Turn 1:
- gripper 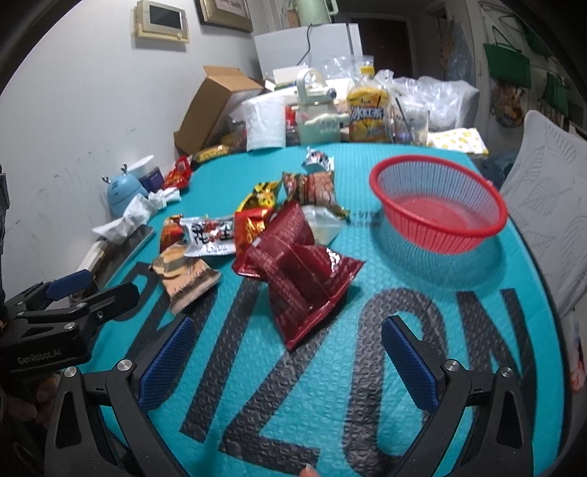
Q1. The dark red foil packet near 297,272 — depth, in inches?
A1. 6.9

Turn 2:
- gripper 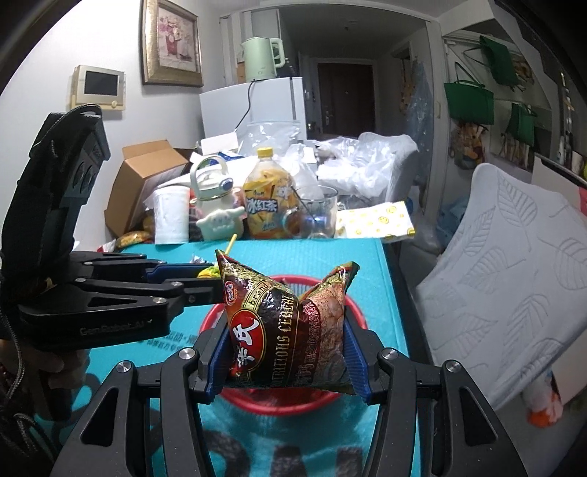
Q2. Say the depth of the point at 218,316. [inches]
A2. 9.8

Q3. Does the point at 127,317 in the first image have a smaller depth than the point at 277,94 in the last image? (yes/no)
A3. Yes

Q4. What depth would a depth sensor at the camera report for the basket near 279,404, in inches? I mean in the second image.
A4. 6.1

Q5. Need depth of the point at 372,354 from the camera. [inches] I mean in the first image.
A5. 6.2

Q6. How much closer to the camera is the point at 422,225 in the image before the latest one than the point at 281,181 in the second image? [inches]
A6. 8.7

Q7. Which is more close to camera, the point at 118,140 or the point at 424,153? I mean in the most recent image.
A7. point at 118,140

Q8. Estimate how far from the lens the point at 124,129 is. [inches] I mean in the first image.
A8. 14.5

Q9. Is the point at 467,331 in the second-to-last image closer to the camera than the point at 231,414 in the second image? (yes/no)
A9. Yes

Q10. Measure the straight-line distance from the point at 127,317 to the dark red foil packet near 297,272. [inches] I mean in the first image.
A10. 8.8

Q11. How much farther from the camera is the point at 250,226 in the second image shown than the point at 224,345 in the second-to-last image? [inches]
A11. 10.9

